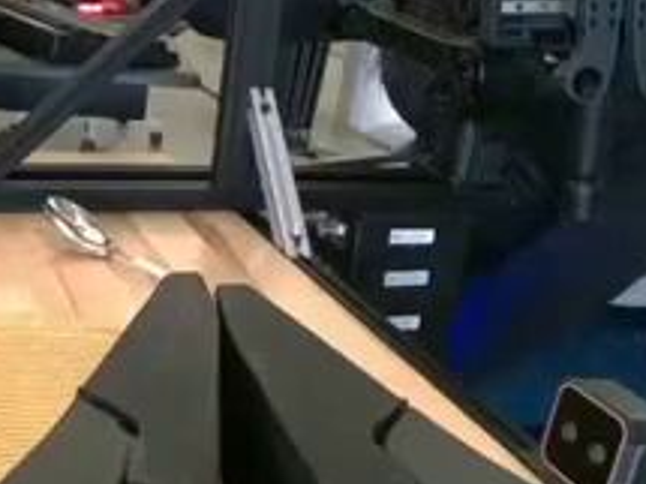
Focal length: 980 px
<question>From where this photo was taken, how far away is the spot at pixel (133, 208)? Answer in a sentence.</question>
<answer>The spot at pixel (133, 208) sits 779mm from the camera.</answer>
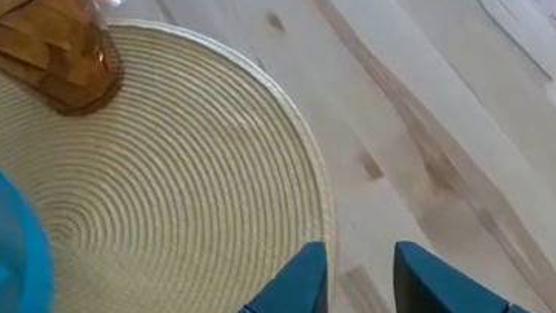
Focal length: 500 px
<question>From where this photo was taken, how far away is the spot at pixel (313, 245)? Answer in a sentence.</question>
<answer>The spot at pixel (313, 245) sits 102mm from the camera.</answer>
